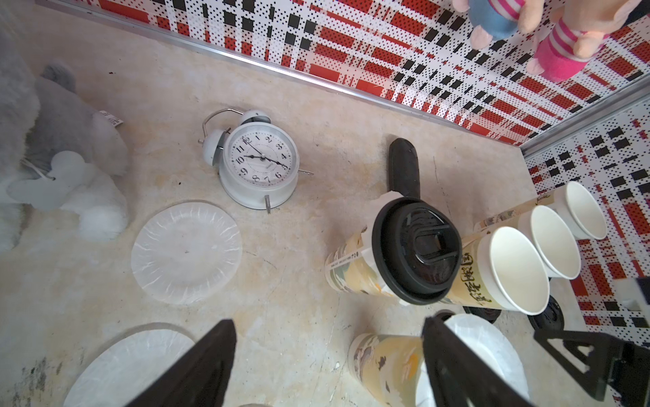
Keeping the gripper fixed, which way in the image must the leak-proof paper @ [485, 345] be moved to line up with it: left or right?

left

So in this frame, is the white alarm clock @ [260, 165] off to the left or the right of the gripper?

left

versus the white alarm clock @ [260, 165], is the leak-proof paper @ [485, 345] farther or closer in camera depth?

closer

Avoiding the leak-proof paper @ [485, 345]: gripper up or down in frame?

up

From the white alarm clock @ [260, 165], which vertical direction in the image leads to the leak-proof paper @ [485, 345]? Say up or down.

down

